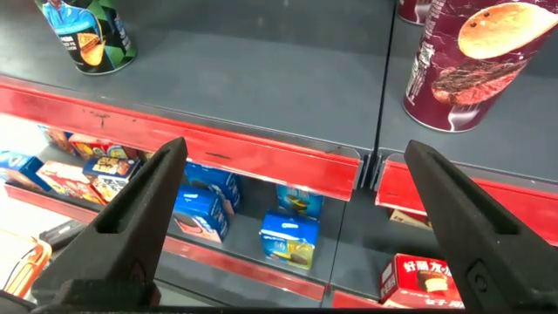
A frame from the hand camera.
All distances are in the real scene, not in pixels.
[request] how far the spot at pixel column 545, row 215 from the spot at pixel column 534, row 64
[reply] The segment joining the spot at pixel column 545, row 215 and the spot at pixel column 534, row 64 has a length of 6.3 inches.
[request] how far is it the spot at pixel column 271, row 234 to the spot at pixel column 233, row 251
[reply] The distance from the spot at pixel column 271, row 234 to the spot at pixel column 233, row 251 is 5.3 inches.
[request] Work out which of the spot at pixel column 534, row 64 and the spot at pixel column 493, row 18 is closer to the camera.
[reply] Between the spot at pixel column 534, row 64 and the spot at pixel column 493, row 18, the one closer to the camera is the spot at pixel column 493, row 18.
[request] camera distance: the spot at pixel column 478, row 146 less than the spot at pixel column 271, row 234? Reply YES or NO.
[reply] YES.
[request] Depth to the spot at pixel column 248, row 31, please.
[reply] The spot at pixel column 248, row 31 lies at roughly 13.8 inches from the camera.
